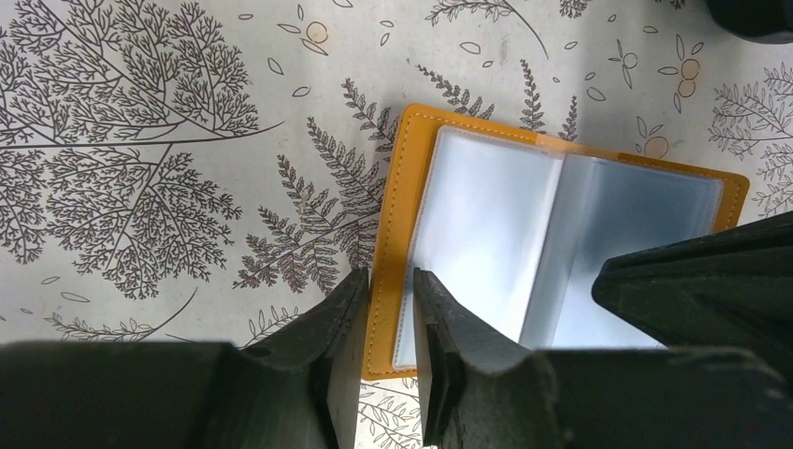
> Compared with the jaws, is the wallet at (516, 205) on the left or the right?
right
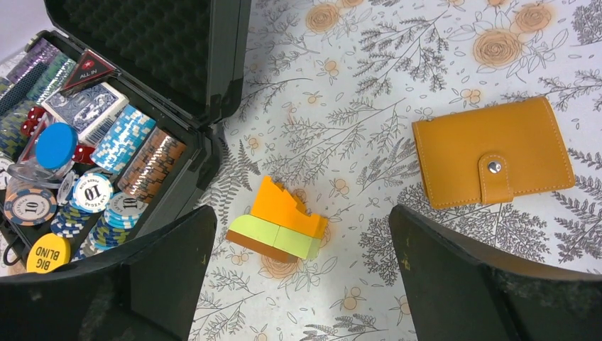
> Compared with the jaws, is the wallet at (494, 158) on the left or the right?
right
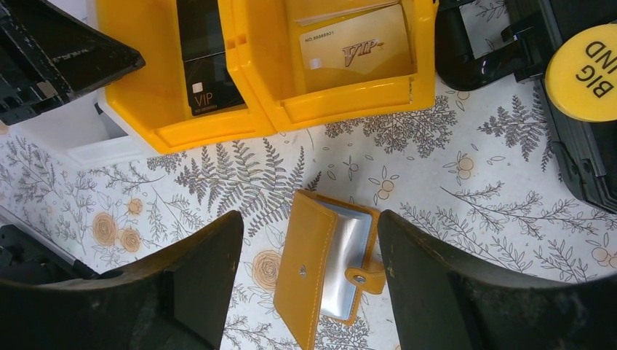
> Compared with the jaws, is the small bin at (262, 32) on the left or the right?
left
